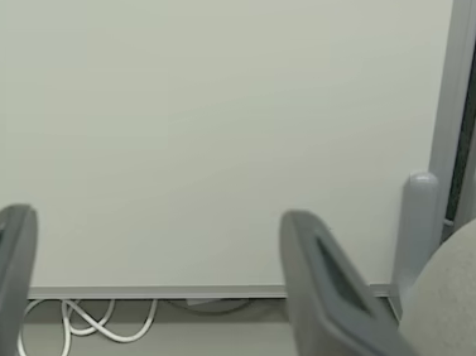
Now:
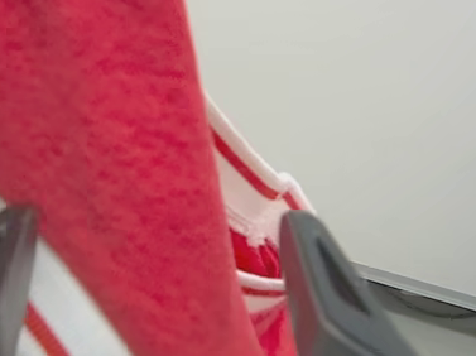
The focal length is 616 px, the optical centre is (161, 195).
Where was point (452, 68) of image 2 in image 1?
[152, 98]
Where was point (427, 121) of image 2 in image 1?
[148, 146]
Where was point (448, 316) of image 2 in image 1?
[229, 312]
